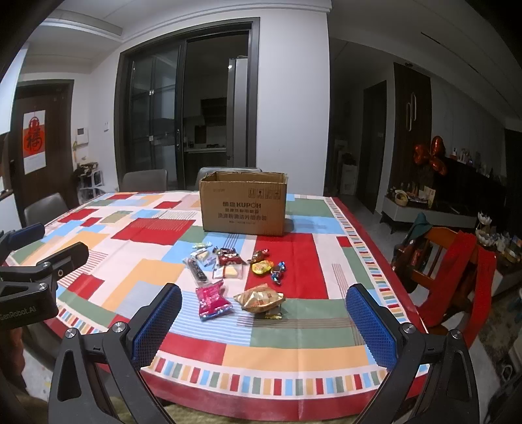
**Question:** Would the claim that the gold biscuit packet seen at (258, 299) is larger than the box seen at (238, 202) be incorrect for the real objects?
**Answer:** yes

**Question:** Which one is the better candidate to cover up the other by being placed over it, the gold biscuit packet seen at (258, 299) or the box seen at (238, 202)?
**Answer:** the box

